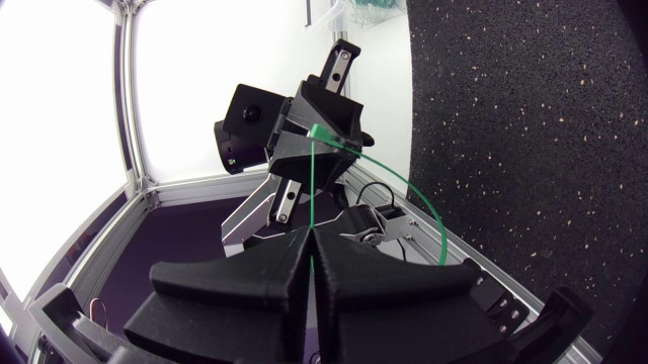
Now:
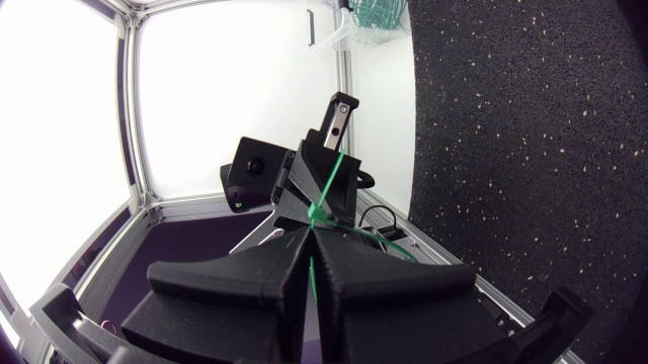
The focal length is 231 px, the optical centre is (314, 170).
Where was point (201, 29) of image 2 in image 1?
[198, 14]
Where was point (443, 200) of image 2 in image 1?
[442, 176]
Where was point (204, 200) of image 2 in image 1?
[201, 183]
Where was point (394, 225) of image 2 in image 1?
[392, 204]
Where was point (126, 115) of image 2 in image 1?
[122, 100]
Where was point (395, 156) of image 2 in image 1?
[392, 134]
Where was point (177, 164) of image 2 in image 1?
[174, 147]
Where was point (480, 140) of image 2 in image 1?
[477, 112]
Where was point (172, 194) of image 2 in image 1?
[169, 178]
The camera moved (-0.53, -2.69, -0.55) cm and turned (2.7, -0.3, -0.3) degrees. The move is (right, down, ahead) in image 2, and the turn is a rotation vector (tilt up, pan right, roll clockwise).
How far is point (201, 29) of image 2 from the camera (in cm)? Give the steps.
In image 1: (198, 14)
Lens distortion: too large to triangulate
Depth by eye ≈ 59.8 cm
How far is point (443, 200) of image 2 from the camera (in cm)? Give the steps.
In image 1: (442, 176)
Lens distortion: too large to triangulate
Depth by eye ≈ 38.7 cm
